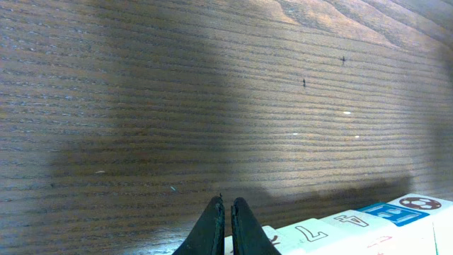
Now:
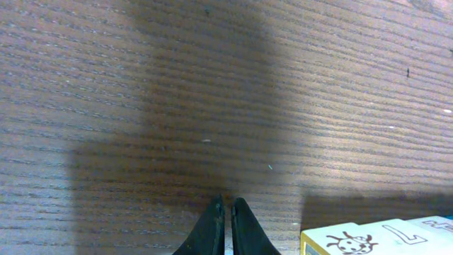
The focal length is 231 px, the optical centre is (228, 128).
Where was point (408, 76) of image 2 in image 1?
[304, 85]
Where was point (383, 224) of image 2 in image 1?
[296, 226]
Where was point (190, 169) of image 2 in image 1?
[84, 203]
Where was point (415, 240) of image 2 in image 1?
[318, 236]
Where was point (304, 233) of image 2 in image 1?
hidden
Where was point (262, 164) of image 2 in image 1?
[164, 187]
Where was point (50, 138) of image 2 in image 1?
out of view
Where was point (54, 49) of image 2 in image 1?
out of view
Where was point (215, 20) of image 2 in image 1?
[97, 54]
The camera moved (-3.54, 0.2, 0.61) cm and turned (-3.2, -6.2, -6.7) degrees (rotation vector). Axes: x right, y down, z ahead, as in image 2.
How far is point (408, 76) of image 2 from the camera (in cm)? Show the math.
Match in image 1: (304, 85)
Lens distortion: small
Without the rotation = (304, 85) rotated by (3.2, 6.2, 6.7) degrees = (339, 81)
Shift in x = 339 - 408 = -69 px
Pixels from centre = 339 - 228 = 111 px
Depth = (focal length * move right - pixels from centre * move ahead) / shift = (231 * (-3.54) - 111 * 0.61) / (-69) = (-817.74 - 67.71) / (-69) = -885.45 / (-69) = 12.8 cm
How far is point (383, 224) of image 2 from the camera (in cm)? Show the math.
Match in image 1: (296, 226)
Lens distortion: small
Without the rotation = (296, 226) rotated by (3.2, 6.2, 6.7) degrees = (311, 223)
Shift in x = 311 - 383 = -72 px
Pixels from centre = 311 - 228 = 83 px
Depth = (focal length * move right - pixels from centre * move ahead) / shift = (231 * (-3.54) - 83 * 0.61) / (-72) = (-817.74 - 50.63) / (-72) = -868.37 / (-72) = 12.1 cm
